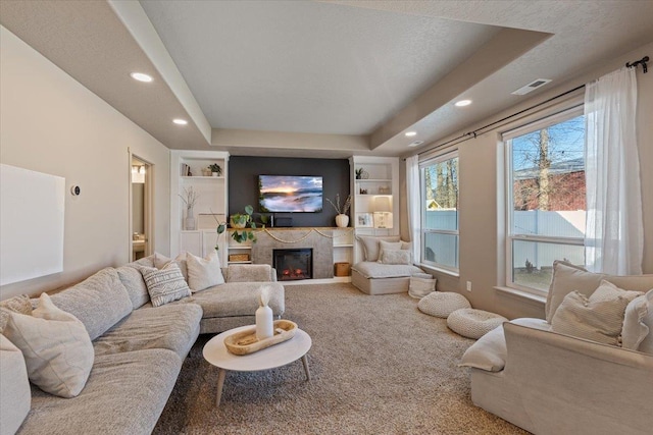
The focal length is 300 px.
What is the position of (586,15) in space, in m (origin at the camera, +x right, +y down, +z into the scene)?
(1.52, -1.18, 1.73)

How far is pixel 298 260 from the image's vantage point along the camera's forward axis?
5.70 m

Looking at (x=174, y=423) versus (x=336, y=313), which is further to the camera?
(x=336, y=313)

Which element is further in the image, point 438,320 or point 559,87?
point 438,320

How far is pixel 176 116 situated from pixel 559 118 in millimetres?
3967

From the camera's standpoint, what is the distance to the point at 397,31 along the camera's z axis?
89.7 inches

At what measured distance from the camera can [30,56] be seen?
1.96m

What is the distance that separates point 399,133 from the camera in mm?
4227

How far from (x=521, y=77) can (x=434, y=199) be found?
260 cm

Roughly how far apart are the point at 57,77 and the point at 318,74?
2.13m

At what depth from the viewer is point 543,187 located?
3.05 m

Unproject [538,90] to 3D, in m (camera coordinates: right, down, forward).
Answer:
(1.97, -1.19, 2.76)

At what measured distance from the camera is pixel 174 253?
5109 millimetres

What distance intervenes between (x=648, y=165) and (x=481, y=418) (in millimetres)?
2064

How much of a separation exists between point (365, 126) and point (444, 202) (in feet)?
5.71

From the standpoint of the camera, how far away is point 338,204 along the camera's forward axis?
6047 mm

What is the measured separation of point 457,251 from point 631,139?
2.47 metres

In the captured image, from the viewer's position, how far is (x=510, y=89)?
2727 mm

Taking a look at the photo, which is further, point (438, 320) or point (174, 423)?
point (438, 320)

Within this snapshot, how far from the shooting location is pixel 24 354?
51.7 inches

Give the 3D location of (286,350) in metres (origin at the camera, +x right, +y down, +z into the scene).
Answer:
(-0.27, 0.89, 1.98)

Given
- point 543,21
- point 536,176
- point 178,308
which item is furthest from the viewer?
point 536,176

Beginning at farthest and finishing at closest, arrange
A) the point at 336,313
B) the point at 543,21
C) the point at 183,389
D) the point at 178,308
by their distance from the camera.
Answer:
the point at 336,313, the point at 178,308, the point at 183,389, the point at 543,21
